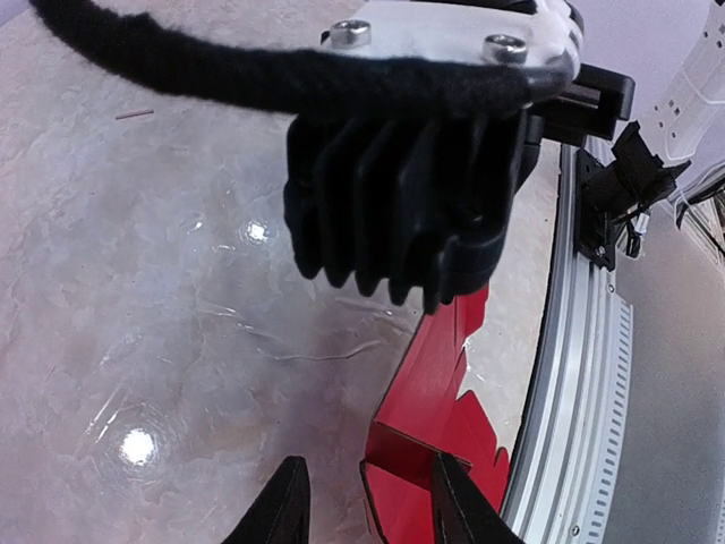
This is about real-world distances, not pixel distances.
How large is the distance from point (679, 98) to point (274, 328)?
0.444m

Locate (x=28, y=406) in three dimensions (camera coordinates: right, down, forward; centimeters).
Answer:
(-21.7, 8.6, 18.5)

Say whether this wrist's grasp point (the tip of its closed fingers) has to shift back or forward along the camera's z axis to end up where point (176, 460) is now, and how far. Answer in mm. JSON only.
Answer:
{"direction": "forward", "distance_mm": 117}

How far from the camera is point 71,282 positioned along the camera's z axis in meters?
0.227

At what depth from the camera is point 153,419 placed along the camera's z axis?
21.6 centimetres

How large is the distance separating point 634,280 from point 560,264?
0.500 ft

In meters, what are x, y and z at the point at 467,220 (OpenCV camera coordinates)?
(0.013, -0.007, 0.050)

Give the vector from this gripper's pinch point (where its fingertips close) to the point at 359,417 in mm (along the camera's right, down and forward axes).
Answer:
(-4, 50, 171)

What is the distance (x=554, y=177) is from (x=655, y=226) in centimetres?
24.9

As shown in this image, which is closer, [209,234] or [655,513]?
[209,234]

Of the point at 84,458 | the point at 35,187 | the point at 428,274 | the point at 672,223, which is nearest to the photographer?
the point at 428,274

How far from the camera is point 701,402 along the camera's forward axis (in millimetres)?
420

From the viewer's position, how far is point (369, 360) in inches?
11.22

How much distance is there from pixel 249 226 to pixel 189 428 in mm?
153

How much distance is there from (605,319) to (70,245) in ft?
1.690

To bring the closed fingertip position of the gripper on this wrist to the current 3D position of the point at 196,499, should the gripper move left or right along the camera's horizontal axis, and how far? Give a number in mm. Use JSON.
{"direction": "left", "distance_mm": 105}

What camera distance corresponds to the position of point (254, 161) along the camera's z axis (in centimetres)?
31.8

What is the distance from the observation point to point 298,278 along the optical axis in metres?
0.291

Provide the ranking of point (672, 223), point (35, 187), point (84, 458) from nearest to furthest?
1. point (84, 458)
2. point (35, 187)
3. point (672, 223)

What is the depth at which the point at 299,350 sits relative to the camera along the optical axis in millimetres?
270

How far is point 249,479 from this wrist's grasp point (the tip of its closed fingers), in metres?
0.169

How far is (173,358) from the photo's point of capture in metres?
0.237

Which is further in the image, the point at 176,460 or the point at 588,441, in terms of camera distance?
the point at 588,441

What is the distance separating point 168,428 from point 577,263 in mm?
431

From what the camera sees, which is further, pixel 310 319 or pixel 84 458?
pixel 310 319

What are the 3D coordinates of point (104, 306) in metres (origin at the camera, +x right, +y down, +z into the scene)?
(-0.175, 0.023, 0.231)

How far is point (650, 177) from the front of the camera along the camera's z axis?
1.187 feet
